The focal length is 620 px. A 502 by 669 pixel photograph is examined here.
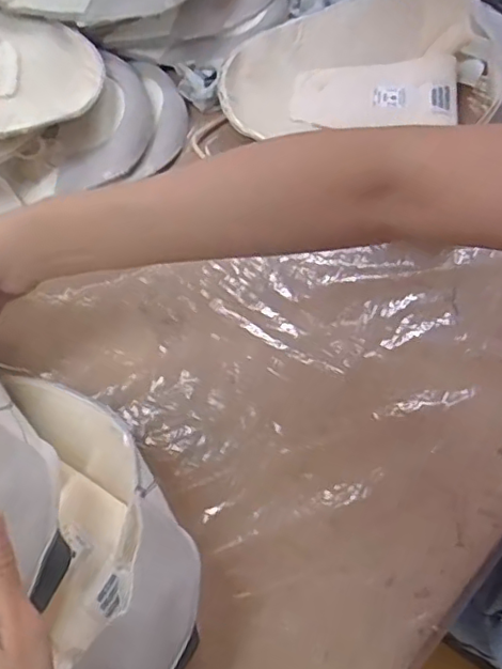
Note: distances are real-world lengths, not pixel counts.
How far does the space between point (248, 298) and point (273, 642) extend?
24.1cm

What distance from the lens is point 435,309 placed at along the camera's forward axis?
1.554 feet

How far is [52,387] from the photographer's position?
42.0cm

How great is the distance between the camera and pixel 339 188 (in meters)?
0.327

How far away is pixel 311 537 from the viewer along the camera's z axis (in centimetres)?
42.6

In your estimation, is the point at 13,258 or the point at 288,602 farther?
the point at 288,602

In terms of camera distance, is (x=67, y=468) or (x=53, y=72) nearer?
(x=67, y=468)

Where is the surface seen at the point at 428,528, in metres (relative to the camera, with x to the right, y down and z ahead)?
(0.121, 0.132, 0.426)

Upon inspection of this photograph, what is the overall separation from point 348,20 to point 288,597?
459 mm

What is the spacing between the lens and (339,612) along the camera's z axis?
409 millimetres

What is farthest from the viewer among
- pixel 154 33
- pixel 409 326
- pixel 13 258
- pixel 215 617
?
pixel 154 33

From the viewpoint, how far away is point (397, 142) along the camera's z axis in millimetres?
312

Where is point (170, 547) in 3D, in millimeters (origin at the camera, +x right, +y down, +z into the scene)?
(-45, 118, 348)

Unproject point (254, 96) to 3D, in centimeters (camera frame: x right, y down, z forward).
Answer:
(0.3, -20.1, 52.7)

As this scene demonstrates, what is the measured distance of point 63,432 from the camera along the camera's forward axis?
42.0 cm

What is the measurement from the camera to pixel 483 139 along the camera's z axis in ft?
0.938

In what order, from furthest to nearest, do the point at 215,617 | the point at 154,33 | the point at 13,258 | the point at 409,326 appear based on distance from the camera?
the point at 154,33 > the point at 409,326 > the point at 215,617 > the point at 13,258

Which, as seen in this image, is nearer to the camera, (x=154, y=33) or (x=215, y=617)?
(x=215, y=617)

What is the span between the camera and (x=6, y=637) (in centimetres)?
26.9

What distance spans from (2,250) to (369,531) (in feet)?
0.975

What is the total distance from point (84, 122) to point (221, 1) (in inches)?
6.32

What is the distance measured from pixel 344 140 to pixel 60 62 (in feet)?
0.958

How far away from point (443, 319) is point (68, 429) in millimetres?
282
